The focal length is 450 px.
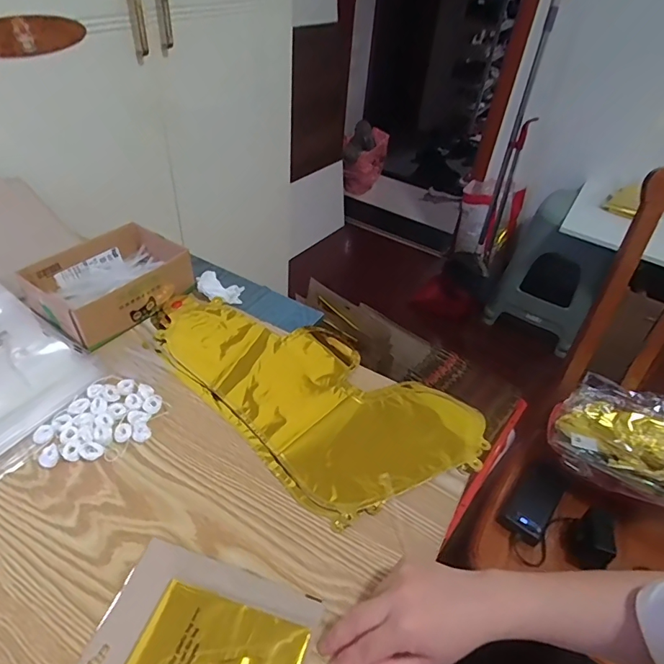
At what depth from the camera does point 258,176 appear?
145.2 cm

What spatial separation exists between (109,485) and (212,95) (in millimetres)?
1141

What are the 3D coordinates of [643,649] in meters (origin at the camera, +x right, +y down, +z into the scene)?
(0.244, 0.248, 0.354)

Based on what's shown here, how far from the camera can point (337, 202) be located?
8.134ft

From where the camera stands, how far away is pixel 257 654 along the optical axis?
13.80 inches

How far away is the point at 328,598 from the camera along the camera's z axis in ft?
1.291

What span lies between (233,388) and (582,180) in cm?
228.9

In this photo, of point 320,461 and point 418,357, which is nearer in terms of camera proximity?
point 320,461

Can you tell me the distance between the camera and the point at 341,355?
655 millimetres

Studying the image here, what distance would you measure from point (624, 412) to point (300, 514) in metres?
0.809

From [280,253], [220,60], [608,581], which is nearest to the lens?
[608,581]

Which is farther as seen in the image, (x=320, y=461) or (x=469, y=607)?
(x=320, y=461)

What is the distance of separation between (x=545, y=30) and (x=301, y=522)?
4.672 ft

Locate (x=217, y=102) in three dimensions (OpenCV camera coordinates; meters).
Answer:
(-0.321, -0.642, 1.267)

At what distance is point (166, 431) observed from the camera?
0.508 m

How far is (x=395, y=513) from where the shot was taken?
0.456m

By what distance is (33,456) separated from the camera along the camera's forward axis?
47.1 cm

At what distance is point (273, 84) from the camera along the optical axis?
1252 mm

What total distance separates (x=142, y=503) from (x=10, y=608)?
0.399 ft

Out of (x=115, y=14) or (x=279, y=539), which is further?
(x=115, y=14)

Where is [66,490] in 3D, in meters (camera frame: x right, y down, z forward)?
(-0.262, 0.157, 0.447)

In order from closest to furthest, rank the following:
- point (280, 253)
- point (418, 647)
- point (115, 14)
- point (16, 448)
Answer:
point (418, 647) → point (16, 448) → point (115, 14) → point (280, 253)

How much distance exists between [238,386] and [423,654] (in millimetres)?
335
